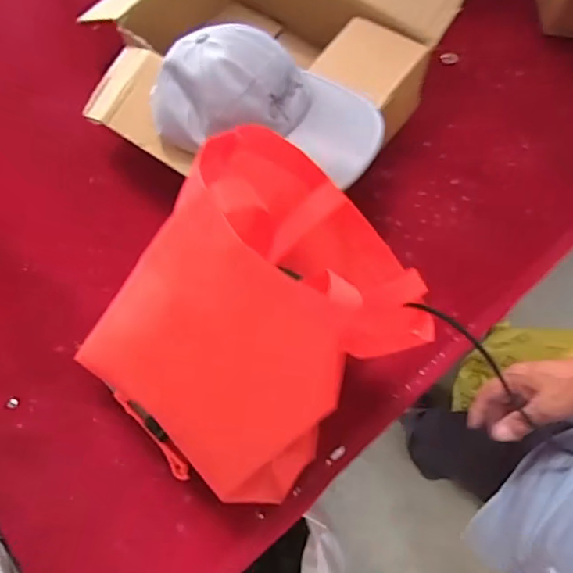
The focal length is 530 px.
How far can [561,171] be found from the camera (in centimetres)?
79.7

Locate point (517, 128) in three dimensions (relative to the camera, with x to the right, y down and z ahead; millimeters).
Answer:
(368, -249, 827)

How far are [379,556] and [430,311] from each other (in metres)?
0.930

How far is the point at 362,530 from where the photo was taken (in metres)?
1.238

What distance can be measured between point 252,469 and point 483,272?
422 mm

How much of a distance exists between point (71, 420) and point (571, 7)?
0.946 metres

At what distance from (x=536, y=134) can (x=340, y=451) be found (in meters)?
0.586

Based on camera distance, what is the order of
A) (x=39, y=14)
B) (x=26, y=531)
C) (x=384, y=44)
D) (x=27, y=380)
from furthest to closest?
(x=39, y=14), (x=384, y=44), (x=27, y=380), (x=26, y=531)

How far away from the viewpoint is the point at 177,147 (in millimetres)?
677

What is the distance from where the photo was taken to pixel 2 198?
2.531 ft

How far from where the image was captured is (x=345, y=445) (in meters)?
0.630

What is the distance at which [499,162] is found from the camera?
0.798 m

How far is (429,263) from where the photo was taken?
28.69 inches

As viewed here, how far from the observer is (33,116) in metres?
0.818

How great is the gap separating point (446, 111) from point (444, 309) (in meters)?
0.330

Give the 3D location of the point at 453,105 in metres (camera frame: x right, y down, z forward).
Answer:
(0.267, -0.284, 0.830)

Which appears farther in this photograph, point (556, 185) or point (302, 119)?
point (556, 185)

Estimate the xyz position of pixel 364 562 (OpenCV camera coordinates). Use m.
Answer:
(0.187, 0.650, 1.215)

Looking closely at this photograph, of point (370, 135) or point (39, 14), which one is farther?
point (39, 14)

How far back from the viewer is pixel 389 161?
78.7cm

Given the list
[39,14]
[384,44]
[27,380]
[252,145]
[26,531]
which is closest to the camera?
[252,145]

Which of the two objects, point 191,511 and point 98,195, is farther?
point 98,195

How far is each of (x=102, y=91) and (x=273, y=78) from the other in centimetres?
27.8
